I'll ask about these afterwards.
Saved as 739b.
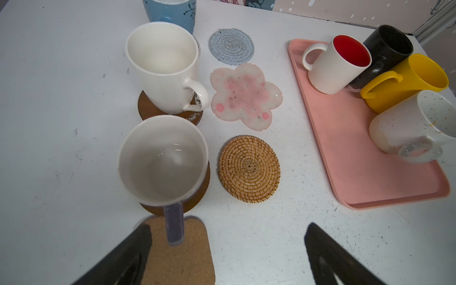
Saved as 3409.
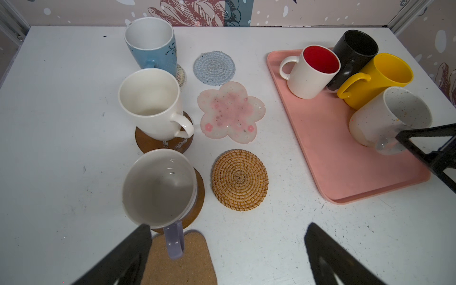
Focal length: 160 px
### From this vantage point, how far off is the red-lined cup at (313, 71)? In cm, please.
32.8

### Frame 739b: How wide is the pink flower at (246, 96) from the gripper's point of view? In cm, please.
14.4

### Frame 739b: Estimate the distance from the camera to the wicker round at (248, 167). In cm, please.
26.8

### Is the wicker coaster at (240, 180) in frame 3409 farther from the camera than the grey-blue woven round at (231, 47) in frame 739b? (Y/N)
N

